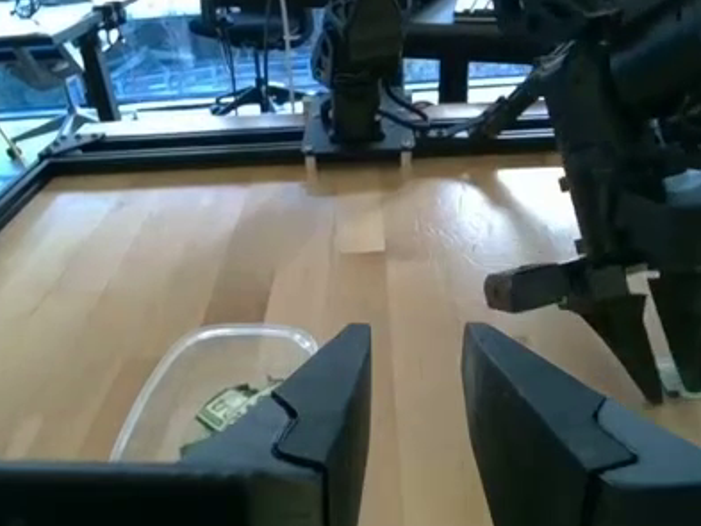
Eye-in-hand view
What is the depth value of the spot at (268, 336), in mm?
390 millimeters
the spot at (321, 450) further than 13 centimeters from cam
no
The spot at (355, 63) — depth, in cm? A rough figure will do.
58 centimeters
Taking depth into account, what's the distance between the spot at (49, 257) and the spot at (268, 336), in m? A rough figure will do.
0.27 meters
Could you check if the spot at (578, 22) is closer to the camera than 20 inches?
yes
